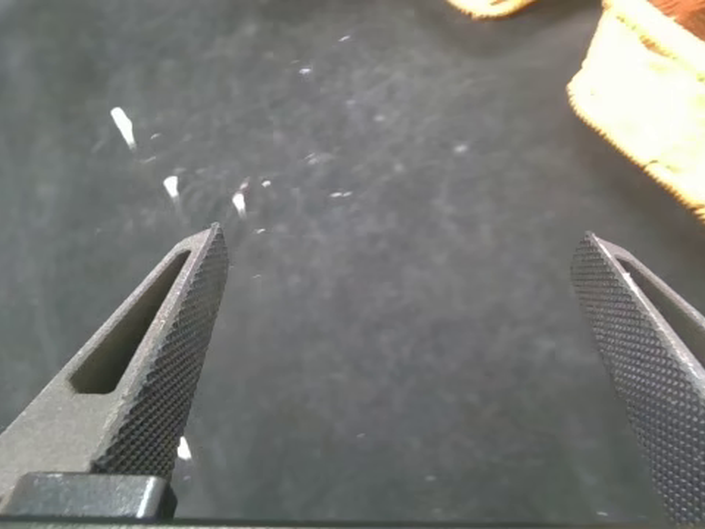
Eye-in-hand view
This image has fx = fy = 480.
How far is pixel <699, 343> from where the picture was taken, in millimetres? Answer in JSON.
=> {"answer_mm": 94}
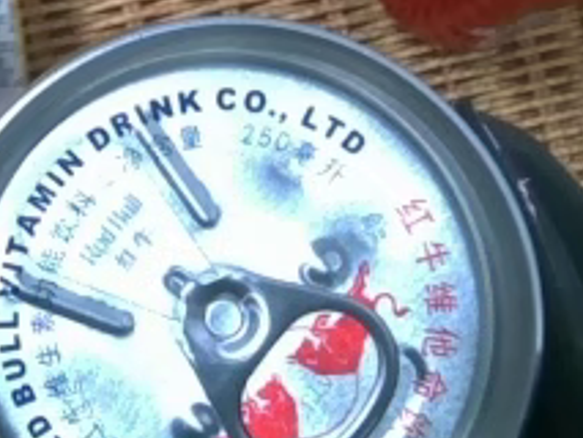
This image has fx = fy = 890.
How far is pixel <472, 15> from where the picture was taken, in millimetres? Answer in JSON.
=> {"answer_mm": 241}
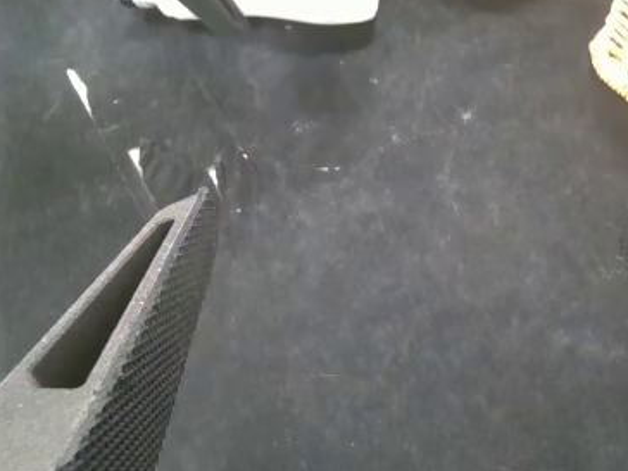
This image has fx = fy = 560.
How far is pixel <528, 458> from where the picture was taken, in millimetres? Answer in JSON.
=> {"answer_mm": 202}
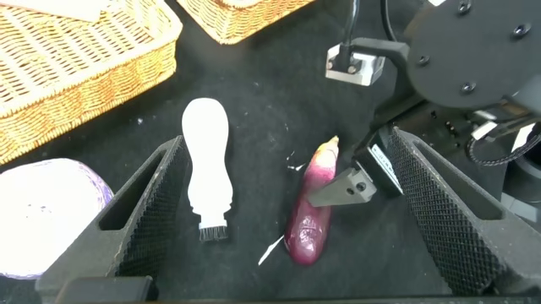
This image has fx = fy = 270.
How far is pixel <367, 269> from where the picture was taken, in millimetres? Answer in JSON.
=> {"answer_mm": 309}
